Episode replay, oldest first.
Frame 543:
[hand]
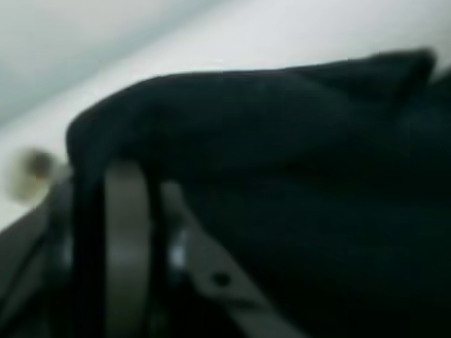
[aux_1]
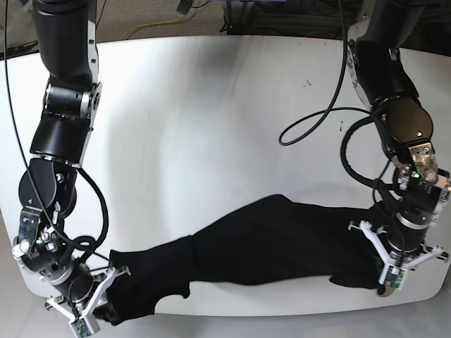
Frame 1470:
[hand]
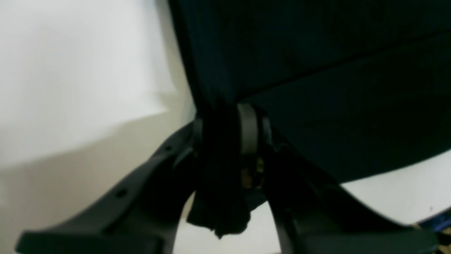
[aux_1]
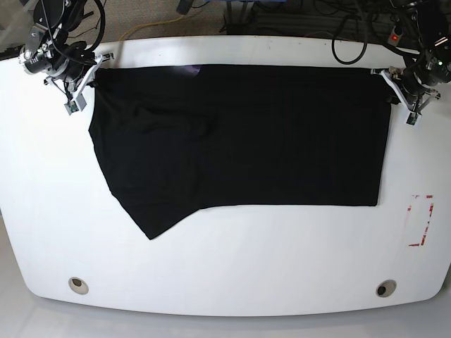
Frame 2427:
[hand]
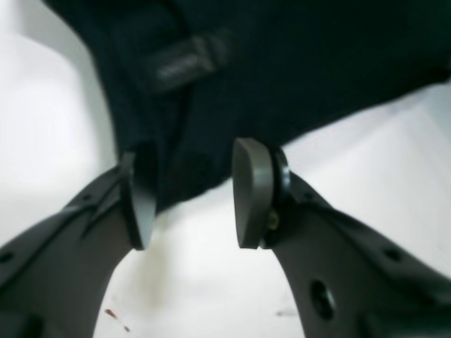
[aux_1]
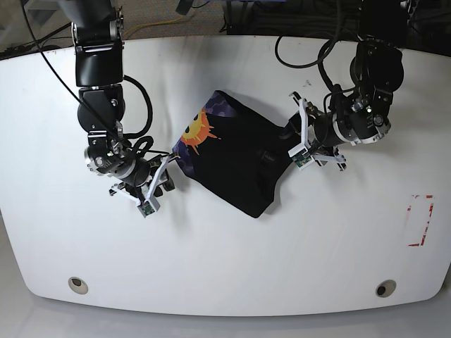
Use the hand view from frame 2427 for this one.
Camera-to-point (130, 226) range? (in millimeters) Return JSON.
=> {"estimate_mm": 91}
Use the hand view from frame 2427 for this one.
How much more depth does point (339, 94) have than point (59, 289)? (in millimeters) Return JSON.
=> {"estimate_mm": 126}
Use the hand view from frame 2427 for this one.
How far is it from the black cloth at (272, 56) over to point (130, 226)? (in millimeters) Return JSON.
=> {"estimate_mm": 150}
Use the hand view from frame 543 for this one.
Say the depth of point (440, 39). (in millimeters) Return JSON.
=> {"estimate_mm": 458}
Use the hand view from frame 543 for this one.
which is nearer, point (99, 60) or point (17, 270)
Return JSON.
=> {"estimate": "point (17, 270)"}
